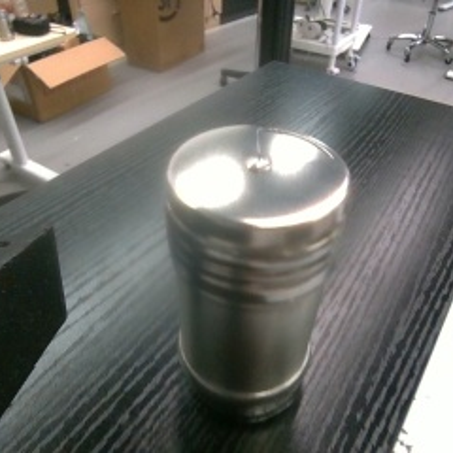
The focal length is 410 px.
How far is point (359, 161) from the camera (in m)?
0.241
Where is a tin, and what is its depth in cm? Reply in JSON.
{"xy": [255, 270], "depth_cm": 8.4}
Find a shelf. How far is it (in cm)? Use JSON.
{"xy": [404, 161], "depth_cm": 24.2}
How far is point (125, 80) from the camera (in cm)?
255.9
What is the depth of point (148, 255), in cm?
18.0
